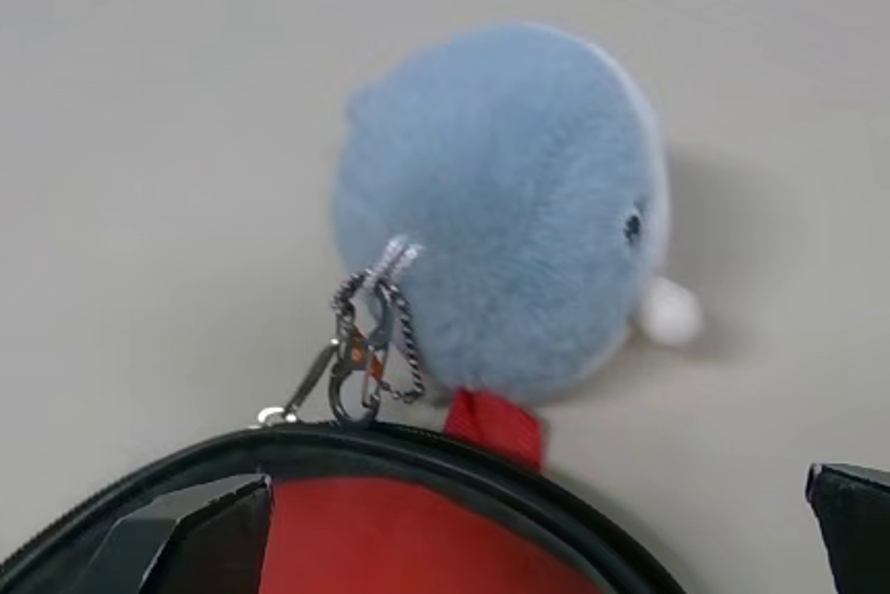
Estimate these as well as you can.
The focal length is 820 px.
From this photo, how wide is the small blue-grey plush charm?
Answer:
2.5 inches
